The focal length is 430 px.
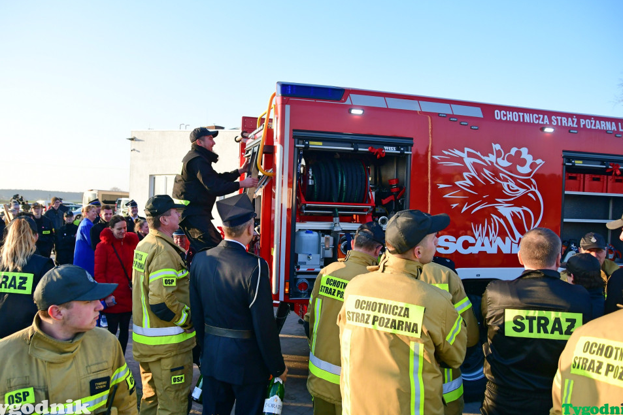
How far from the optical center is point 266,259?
15.4 feet

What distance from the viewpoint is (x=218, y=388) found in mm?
3023

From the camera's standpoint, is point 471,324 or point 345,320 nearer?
point 345,320

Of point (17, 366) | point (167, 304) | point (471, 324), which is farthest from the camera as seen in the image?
point (167, 304)

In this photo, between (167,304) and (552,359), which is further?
(167,304)

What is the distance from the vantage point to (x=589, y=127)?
568 cm

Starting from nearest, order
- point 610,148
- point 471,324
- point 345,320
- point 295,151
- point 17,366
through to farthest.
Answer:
point 17,366, point 345,320, point 471,324, point 295,151, point 610,148

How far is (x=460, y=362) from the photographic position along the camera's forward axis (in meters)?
2.14

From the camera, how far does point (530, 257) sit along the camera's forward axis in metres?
2.55

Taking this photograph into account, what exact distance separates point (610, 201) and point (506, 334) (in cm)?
515

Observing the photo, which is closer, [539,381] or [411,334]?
[411,334]

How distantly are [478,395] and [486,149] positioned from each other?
112 inches

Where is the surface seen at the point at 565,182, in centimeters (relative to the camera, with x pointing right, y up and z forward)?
(330, 32, 563)

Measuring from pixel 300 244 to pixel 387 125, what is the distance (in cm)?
164

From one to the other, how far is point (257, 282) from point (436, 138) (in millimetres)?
3098

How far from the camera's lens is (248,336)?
9.67 ft

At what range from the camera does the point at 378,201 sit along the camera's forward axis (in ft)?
17.3

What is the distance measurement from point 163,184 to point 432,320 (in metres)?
21.2

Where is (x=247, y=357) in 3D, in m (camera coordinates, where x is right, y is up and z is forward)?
(-0.43, -1.01, 2.92)

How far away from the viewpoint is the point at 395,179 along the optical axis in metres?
5.16

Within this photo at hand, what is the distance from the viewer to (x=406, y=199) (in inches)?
193

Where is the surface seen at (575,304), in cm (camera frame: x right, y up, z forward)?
(146, -54, 240)

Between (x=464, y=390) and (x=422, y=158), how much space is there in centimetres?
262
